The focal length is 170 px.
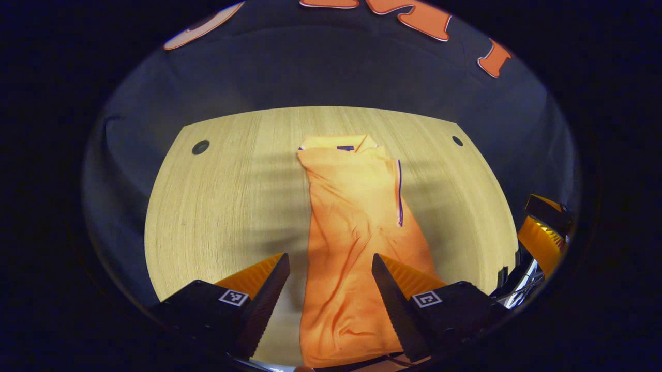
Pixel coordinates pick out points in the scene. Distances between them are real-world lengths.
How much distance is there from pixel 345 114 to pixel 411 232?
16.73 inches

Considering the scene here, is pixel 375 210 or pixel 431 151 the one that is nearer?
pixel 375 210

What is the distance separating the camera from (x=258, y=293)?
7.7cm

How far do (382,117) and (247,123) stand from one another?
1.433 feet

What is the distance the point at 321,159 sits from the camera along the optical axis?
1.142 ft

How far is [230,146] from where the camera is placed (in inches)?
14.32

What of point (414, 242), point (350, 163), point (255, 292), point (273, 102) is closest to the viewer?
point (255, 292)

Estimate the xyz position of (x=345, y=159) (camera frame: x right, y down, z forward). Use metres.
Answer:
(0.031, -0.076, 0.353)

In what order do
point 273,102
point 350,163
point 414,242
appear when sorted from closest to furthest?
point 414,242, point 350,163, point 273,102

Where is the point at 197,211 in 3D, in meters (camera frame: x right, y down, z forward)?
(-0.288, 0.051, 0.268)

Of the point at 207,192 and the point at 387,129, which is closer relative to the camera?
the point at 207,192

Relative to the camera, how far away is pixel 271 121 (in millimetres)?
424

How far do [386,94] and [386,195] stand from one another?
0.391 m

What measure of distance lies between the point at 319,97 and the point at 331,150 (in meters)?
0.230

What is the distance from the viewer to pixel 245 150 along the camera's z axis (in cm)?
36.1

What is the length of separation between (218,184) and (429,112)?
0.778m

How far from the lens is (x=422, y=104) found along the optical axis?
48.1 cm

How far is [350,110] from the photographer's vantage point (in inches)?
19.17

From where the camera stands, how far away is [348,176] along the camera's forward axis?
0.331 metres

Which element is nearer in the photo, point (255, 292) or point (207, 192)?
point (255, 292)

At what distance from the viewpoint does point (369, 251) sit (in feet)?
0.862

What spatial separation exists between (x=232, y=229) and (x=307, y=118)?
0.389 meters

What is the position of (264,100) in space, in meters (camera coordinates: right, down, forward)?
(-0.200, -0.308, 0.402)
